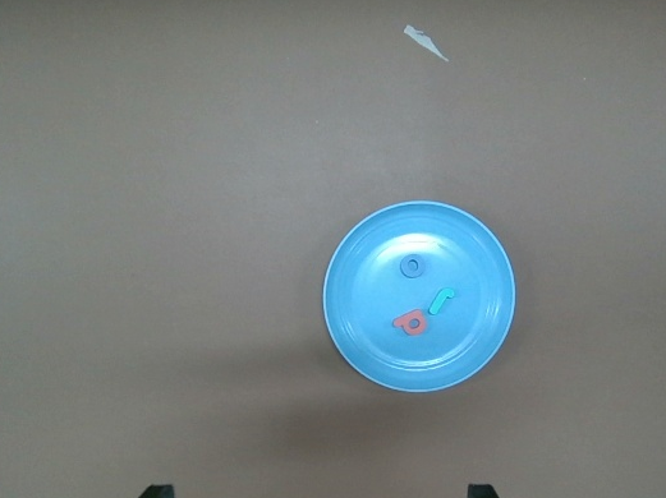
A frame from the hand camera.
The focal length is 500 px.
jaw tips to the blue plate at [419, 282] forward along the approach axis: 0.37 m
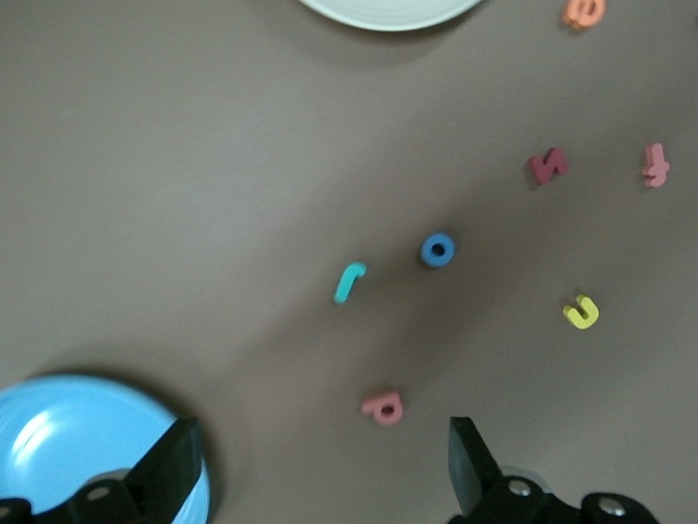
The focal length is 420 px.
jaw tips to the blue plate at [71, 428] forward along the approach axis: 0.16 m
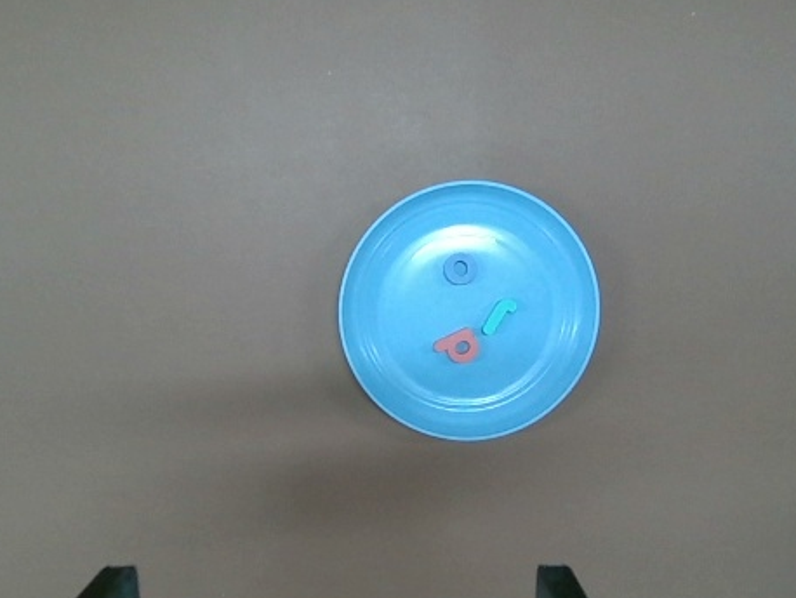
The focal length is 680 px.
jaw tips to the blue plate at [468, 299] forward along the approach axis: 0.37 m
